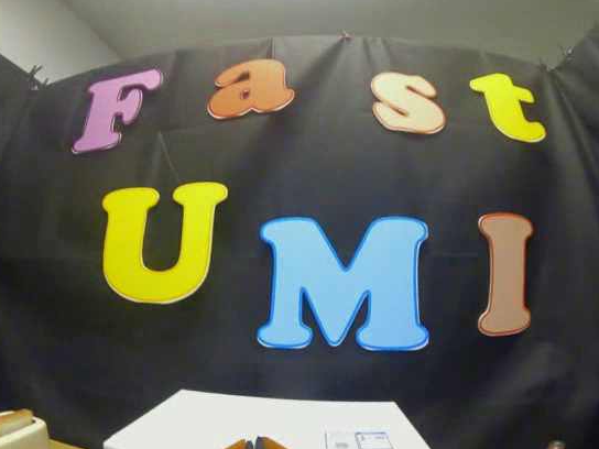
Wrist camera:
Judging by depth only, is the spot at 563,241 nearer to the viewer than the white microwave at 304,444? No.
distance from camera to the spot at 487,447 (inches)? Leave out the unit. 23.0
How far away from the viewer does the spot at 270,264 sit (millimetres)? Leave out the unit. 716
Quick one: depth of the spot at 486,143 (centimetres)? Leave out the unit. 80.3
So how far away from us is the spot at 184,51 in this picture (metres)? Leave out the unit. 1.000
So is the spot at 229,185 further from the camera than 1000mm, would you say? No.
